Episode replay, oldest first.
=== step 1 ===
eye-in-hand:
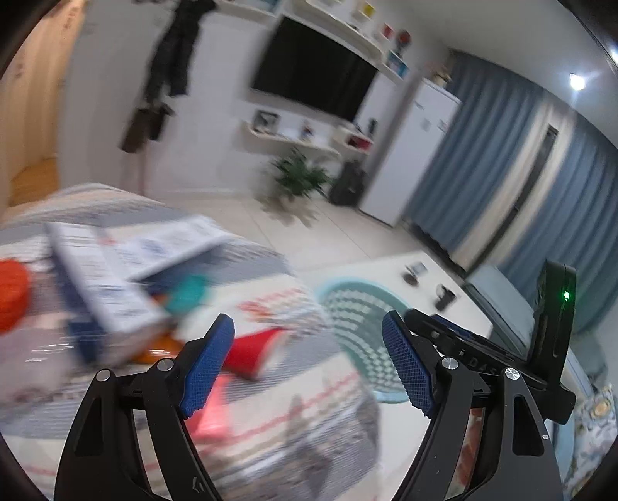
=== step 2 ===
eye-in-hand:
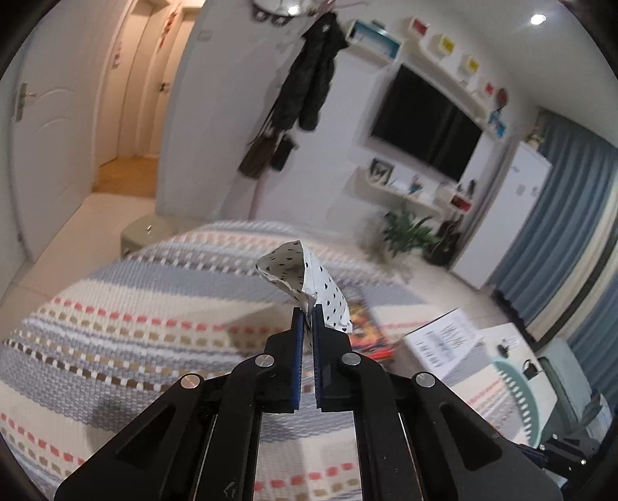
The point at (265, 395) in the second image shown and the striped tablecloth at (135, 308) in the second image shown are 0.161 metres apart.
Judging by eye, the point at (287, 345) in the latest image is 0.092 metres from the camera.
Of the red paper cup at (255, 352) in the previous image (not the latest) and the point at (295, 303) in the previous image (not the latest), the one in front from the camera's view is the red paper cup at (255, 352) in the previous image (not the latest).
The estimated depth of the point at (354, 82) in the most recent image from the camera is 1.271 metres.
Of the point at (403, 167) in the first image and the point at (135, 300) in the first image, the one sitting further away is the point at (403, 167) in the first image.
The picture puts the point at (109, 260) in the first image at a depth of 0.145 metres.
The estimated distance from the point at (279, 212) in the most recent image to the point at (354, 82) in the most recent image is 1.111 metres.
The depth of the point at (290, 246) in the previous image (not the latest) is 1.670 metres.
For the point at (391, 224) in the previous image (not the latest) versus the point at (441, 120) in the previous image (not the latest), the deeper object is the point at (391, 224) in the previous image (not the latest).
